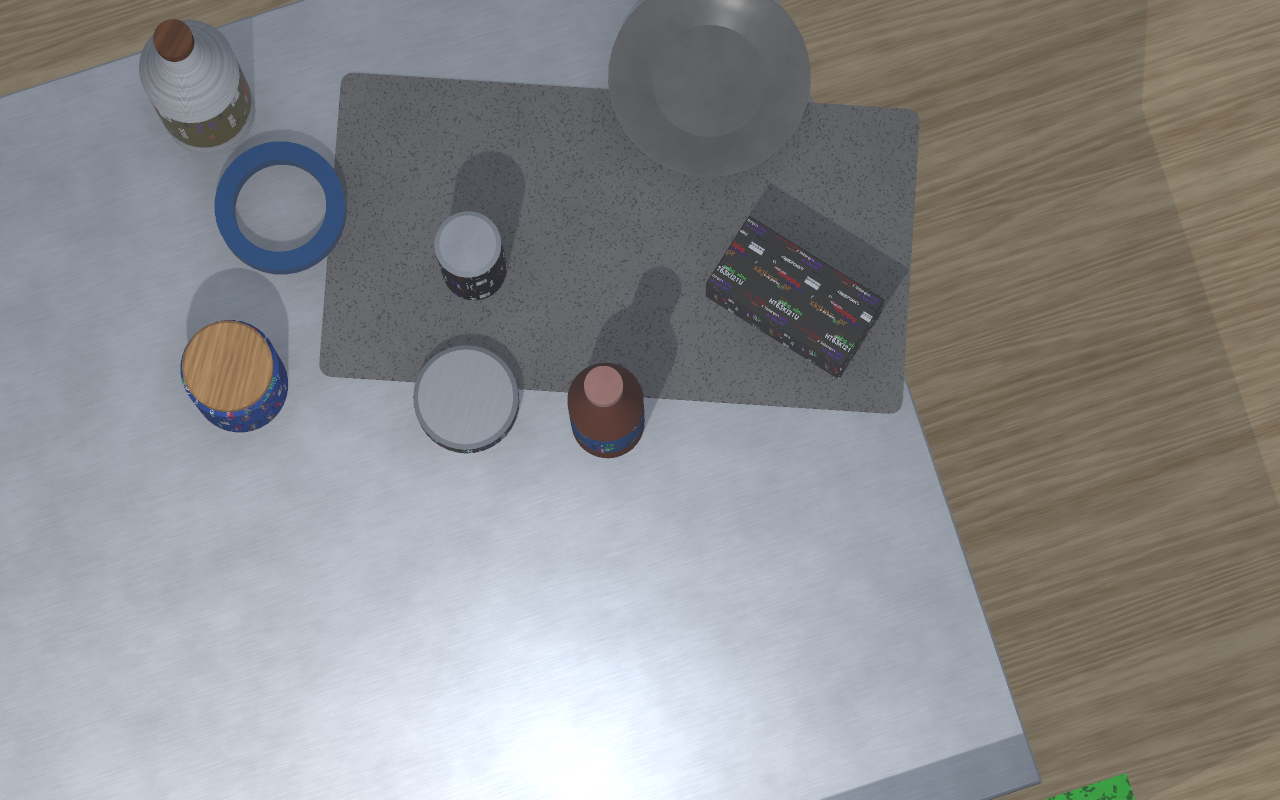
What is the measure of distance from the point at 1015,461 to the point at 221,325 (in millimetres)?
1241

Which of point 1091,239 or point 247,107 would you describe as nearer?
point 247,107

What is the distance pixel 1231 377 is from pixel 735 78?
1.044 m

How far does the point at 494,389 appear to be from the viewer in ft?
13.519

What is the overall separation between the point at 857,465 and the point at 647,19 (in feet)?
1.324

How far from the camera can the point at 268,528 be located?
4.145 m

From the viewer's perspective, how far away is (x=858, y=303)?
4.086m

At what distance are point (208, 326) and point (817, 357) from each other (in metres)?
0.490

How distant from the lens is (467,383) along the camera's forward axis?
4121 mm

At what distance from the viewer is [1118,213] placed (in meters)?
5.083

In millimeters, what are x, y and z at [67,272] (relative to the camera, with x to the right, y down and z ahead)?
(-468, -104, 4173)

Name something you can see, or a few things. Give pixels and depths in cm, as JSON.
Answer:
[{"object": "box", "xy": [794, 297], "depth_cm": 408.7}, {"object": "jar", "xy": [234, 376], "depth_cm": 403.2}]

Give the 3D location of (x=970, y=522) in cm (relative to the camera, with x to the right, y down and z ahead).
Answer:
(32.7, 12.1, 504.6)

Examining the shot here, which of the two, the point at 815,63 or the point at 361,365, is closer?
the point at 361,365

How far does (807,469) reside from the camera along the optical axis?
163.29 inches

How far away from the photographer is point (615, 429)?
4.000 m

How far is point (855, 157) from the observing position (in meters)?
4.178
